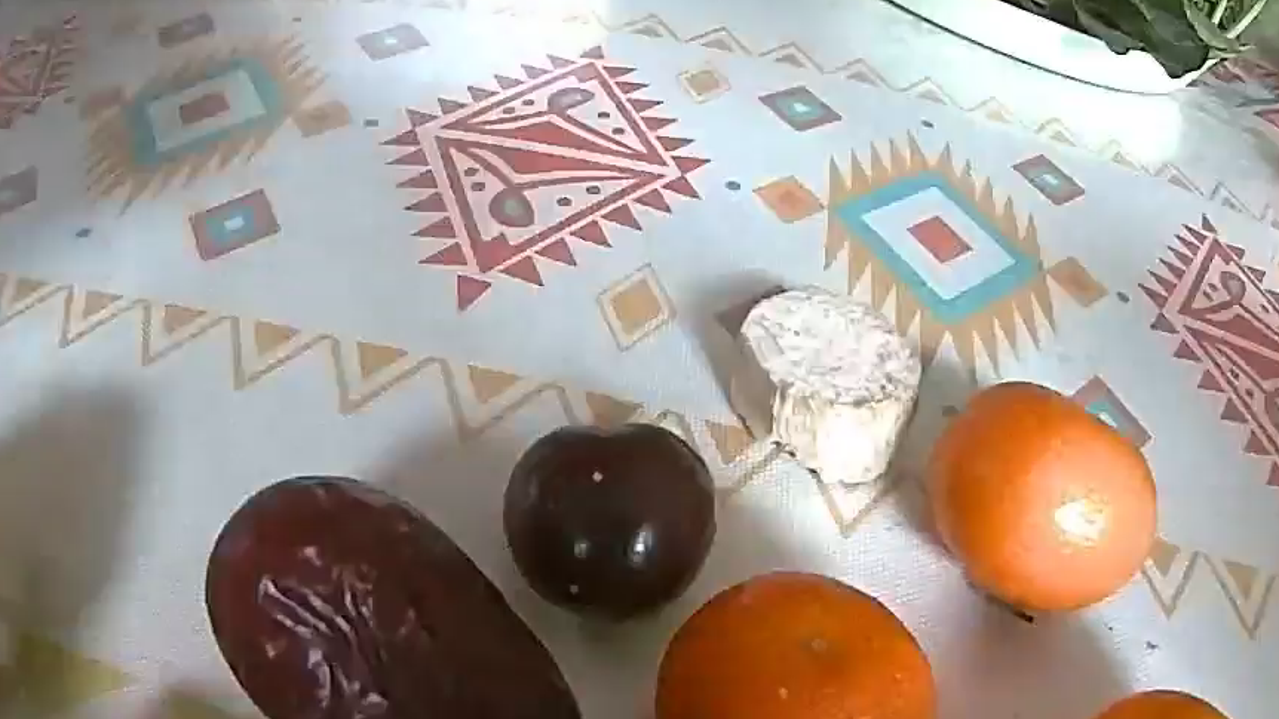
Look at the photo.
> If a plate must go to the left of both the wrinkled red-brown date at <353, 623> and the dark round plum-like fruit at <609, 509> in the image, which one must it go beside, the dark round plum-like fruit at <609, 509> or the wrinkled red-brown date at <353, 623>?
The wrinkled red-brown date
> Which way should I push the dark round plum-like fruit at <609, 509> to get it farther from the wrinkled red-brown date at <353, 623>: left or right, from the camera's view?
Right
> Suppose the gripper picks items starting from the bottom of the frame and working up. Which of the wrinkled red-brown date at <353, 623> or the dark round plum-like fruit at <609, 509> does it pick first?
The wrinkled red-brown date
